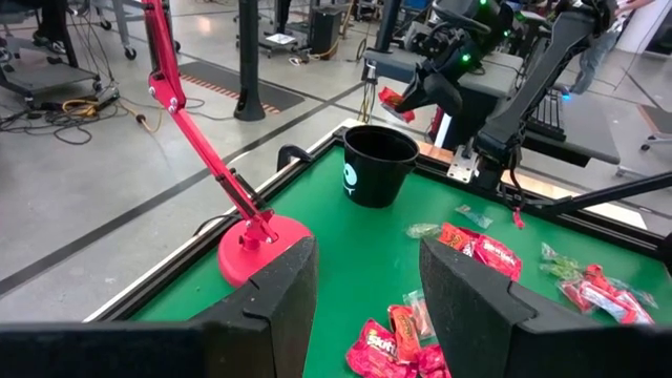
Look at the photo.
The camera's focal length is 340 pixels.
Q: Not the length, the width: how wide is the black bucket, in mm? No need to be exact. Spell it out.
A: One hundred twenty-three millimetres.
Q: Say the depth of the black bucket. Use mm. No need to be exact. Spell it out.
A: Seven hundred sixteen millimetres.
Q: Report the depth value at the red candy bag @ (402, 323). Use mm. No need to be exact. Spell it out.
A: Four hundred thirty-nine millimetres.
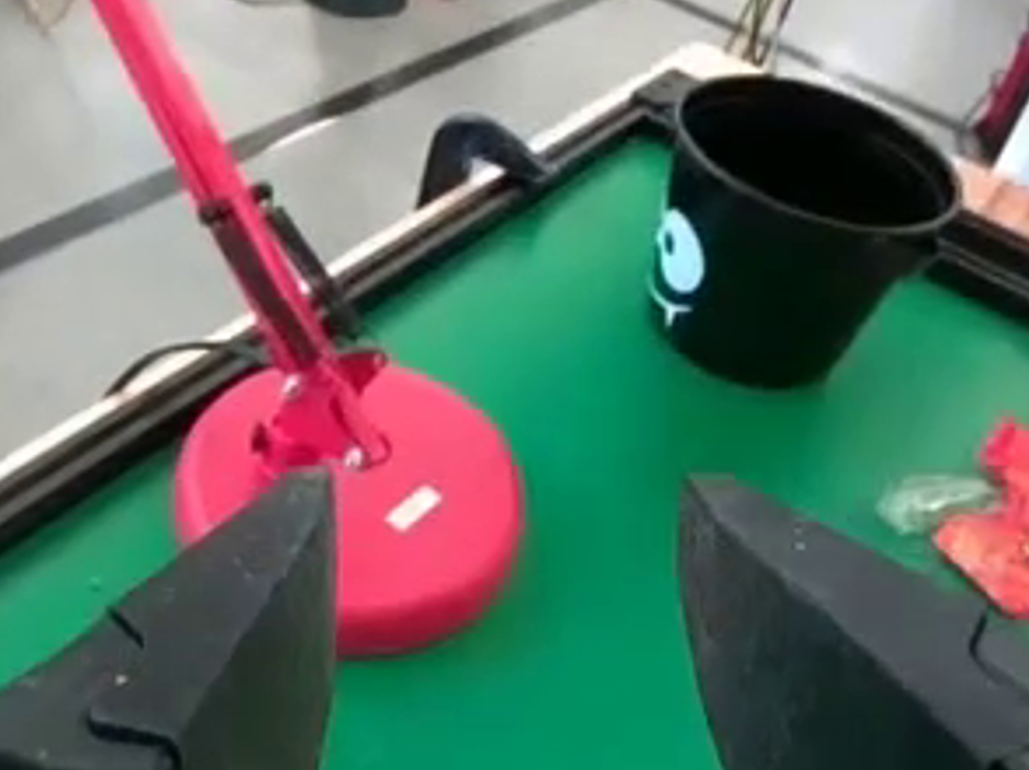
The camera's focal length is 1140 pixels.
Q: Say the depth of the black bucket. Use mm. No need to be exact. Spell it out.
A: Five hundred sixty-six millimetres.
